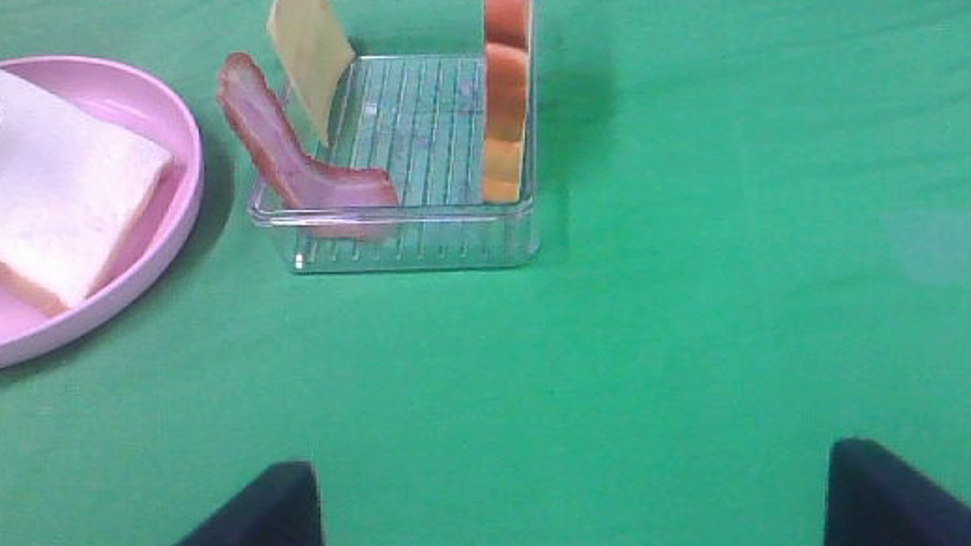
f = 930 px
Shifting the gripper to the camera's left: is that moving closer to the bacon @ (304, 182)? Yes
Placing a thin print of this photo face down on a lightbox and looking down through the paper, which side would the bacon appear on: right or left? Right
